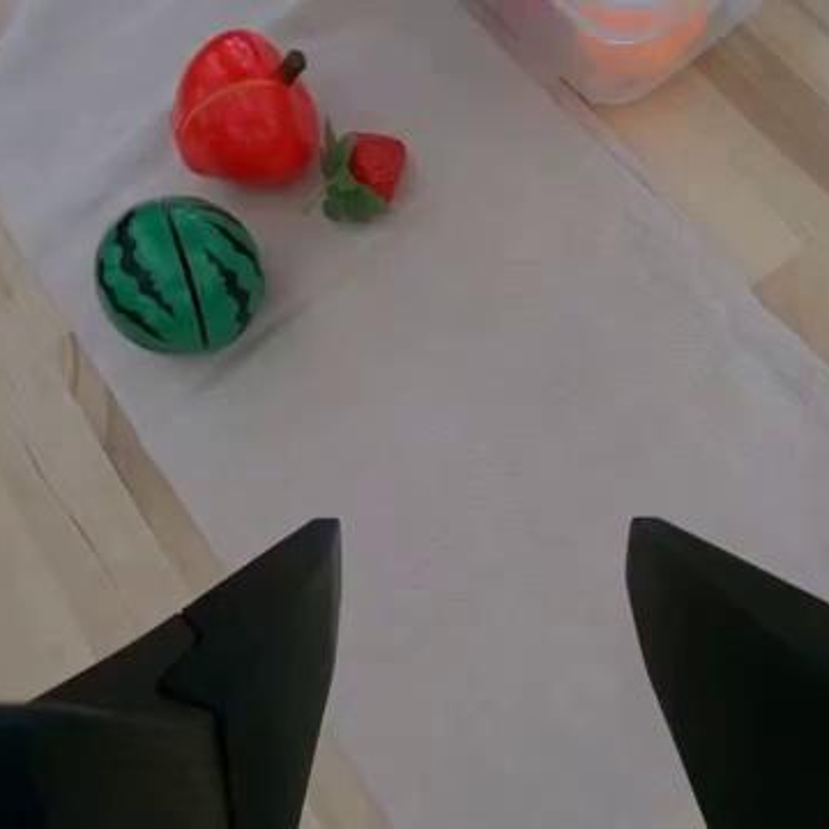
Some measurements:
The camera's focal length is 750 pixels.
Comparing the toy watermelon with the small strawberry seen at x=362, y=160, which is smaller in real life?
the small strawberry
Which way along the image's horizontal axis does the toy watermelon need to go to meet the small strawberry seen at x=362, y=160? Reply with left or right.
right
